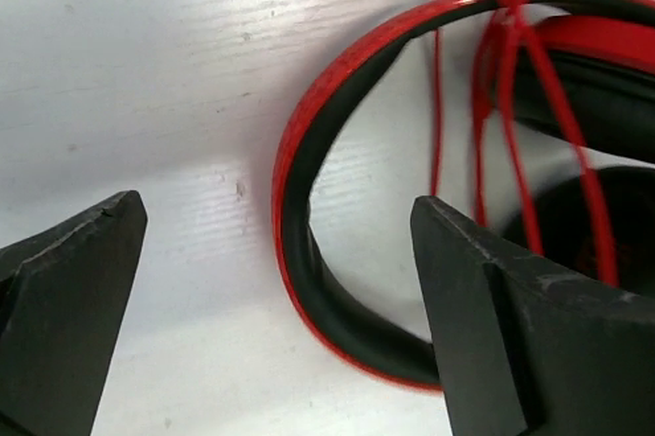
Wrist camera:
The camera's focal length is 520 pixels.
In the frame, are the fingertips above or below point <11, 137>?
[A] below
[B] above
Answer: [A] below
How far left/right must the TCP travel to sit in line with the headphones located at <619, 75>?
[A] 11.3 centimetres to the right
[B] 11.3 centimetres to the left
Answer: [A] 11.3 centimetres to the right
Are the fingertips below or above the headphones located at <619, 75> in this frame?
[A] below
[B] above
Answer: [A] below
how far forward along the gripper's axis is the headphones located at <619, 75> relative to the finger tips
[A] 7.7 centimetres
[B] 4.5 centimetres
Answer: [B] 4.5 centimetres
